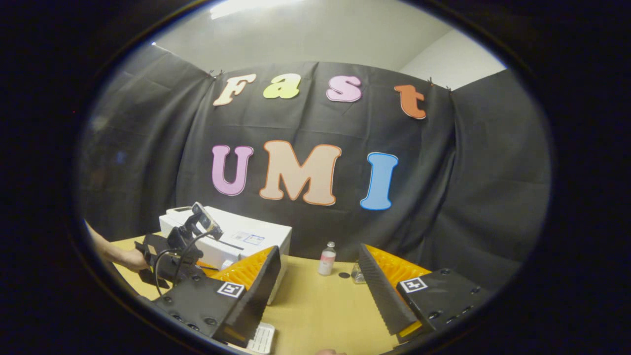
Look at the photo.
[request] Quick one: depth of the point at (x=276, y=168)? (Unit: centimeters) A rough figure will do. Write numbers in words.
[reply] seventy-one centimetres
[request] Is the point at (x=230, y=181) nearer the camera than the point at (x=231, y=277) is? Yes or no?
[reply] no
[request] Please compute the straight-line distance between the point at (x=269, y=158) and the point at (x=333, y=189). (Unit: centimeters) A rough figure will do. Write numbers in words.
[reply] thirty-four centimetres
[request] Is the point at (x=269, y=158) or the point at (x=216, y=251) the nearer one?
[reply] the point at (x=216, y=251)
[request] From the camera, how far is the point at (x=333, y=189)? (Unit: centimeters) A rough figure will do. Write numbers in words.
[reply] seventy centimetres
[request] Range to the point at (x=345, y=79)? (Unit: centimeters) A rough figure will do. Write numbers in words.
[reply] sixty-six centimetres
